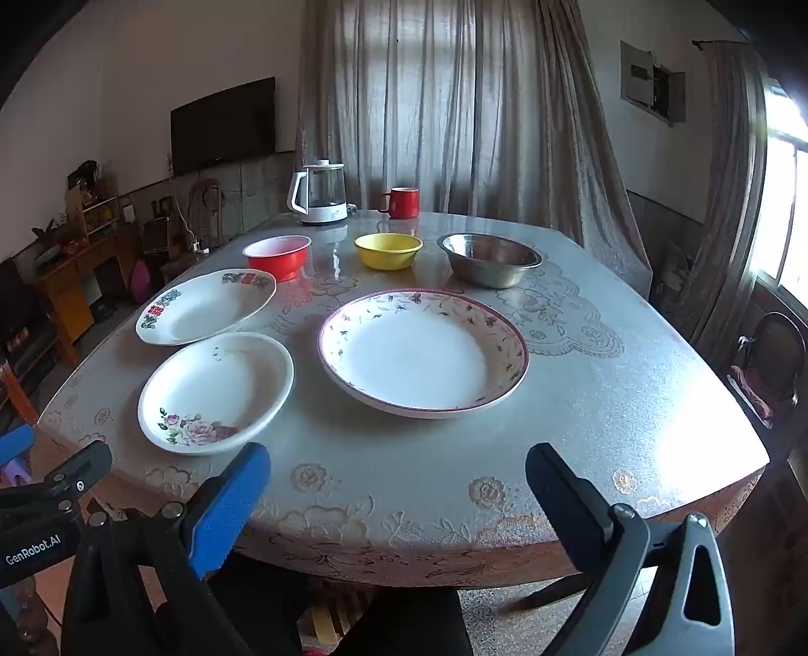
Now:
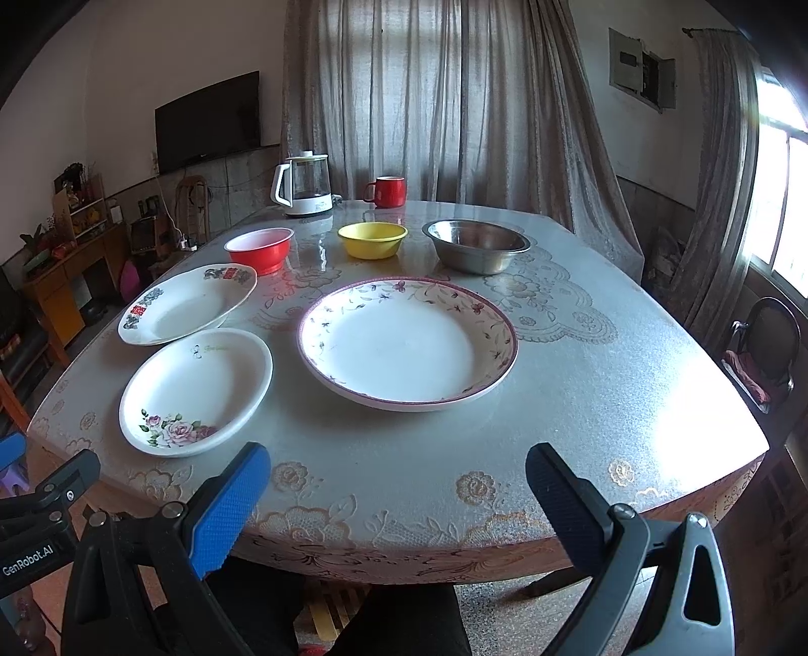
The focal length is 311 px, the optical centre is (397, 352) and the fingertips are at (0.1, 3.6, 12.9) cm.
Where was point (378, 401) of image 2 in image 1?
[396, 407]
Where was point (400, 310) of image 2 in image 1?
[416, 321]
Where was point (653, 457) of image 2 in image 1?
[655, 467]
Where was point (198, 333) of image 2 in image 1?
[218, 336]
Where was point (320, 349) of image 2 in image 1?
[339, 356]
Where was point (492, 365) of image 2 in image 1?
[504, 376]
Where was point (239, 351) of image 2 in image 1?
[260, 355]
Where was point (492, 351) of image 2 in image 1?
[504, 363]
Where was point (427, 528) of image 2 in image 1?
[441, 528]
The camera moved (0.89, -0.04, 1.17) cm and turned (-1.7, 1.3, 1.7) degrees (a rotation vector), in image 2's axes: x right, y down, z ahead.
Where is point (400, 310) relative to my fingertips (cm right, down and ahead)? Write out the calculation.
Same point in image 1: (416, 321)
Lens distortion: small
Without the rotation = (416, 321) rotated by (1.7, -1.3, -1.7) degrees = (408, 311)
Parallax in x = 408 − 400 = 8 px, too small to triangulate
Depth ≈ 35.4 cm
Right of the camera = (x − centre x) × depth ÷ focal length = (400 − 397) × 35.4 ÷ 311 = 0.3 cm
Down from the camera = (y − centre y) × depth ÷ focal length = (310 − 352) × 35.4 ÷ 311 = -4.8 cm
Offset = (right, down, depth) − fingertips = (0.3, -4.8, 35.4) − (0.1, 3.6, 12.9) = (0.2, -8.4, 22.5) cm
Between the fingers? no
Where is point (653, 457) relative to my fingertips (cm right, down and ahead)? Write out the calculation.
Same point in image 1: (655, 467)
Lens distortion: too large to triangulate
Depth ≈ 19.4 cm
Right of the camera ≈ 22.9 cm
Down from the camera ≈ 9.4 cm
Offset = (right, down, depth) − fingertips = (22.9, 9.4, 19.4) − (0.1, 3.6, 12.9) = (22.8, 5.8, 6.5) cm
Between the fingers? no
